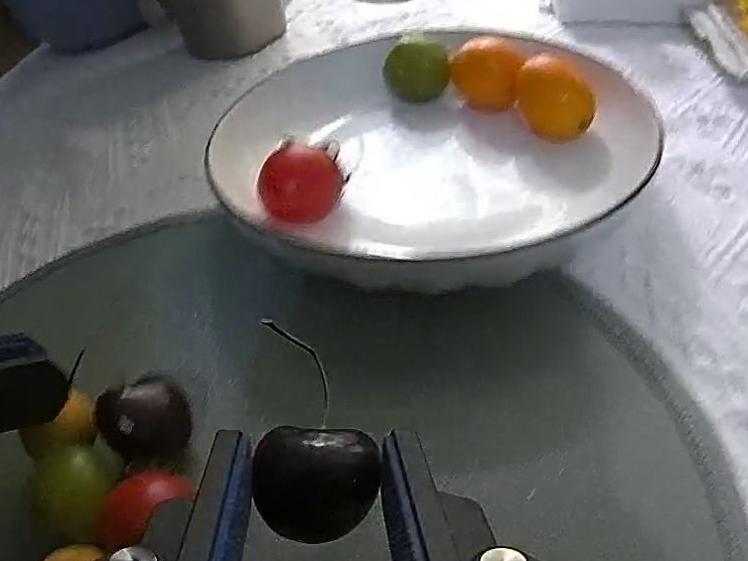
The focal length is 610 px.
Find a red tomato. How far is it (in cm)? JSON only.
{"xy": [297, 182], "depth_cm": 21.4}
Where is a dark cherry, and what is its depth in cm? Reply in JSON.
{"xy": [316, 483], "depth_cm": 11.7}
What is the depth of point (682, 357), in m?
0.161
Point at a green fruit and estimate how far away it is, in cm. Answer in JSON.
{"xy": [69, 483], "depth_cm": 14.7}
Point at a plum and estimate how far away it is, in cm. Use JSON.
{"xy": [144, 418], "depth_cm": 16.2}
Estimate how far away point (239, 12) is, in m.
0.361
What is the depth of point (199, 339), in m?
0.208
